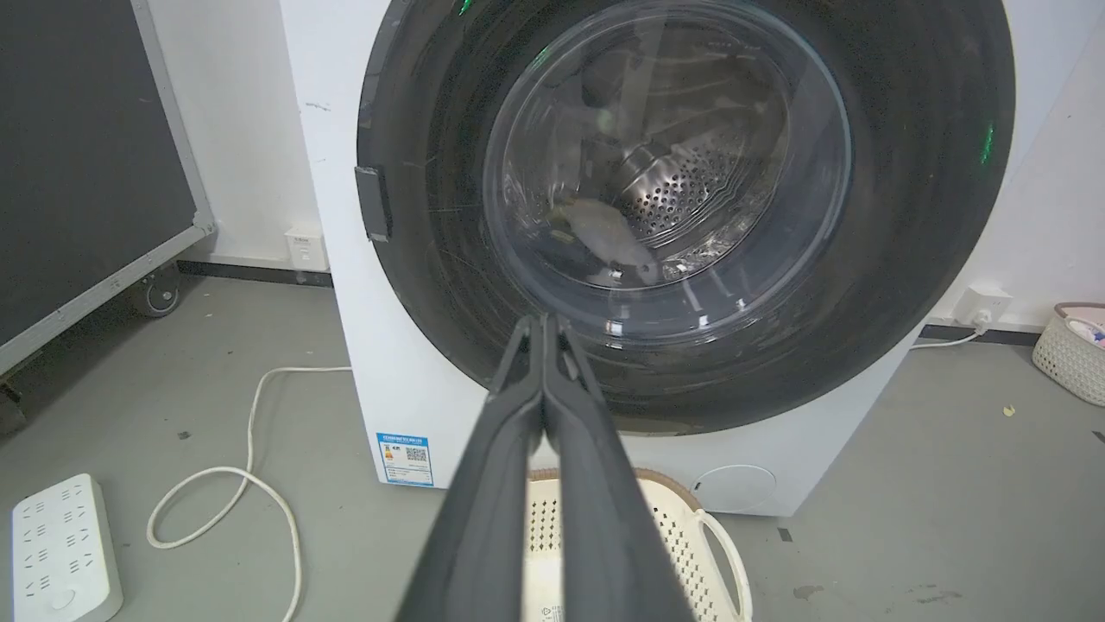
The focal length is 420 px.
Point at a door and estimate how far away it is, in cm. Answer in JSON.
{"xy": [907, 215], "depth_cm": 31.8}
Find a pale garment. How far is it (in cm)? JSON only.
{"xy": [603, 238], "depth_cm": 42.7}
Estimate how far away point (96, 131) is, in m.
0.719
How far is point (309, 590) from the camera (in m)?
0.518
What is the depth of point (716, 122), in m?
0.361
